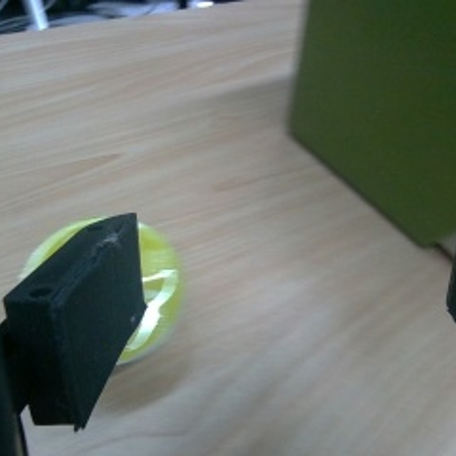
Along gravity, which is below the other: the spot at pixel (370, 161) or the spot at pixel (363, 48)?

spot at pixel (370, 161)

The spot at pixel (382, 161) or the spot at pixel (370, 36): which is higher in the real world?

spot at pixel (370, 36)

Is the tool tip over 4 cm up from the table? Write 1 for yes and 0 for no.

1

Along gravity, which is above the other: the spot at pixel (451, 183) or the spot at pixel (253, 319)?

spot at pixel (451, 183)

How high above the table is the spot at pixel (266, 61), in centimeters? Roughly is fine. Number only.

0

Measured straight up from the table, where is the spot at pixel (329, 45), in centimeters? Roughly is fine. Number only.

7

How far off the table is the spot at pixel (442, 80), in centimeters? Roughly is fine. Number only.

8

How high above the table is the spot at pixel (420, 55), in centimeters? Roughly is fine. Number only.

8

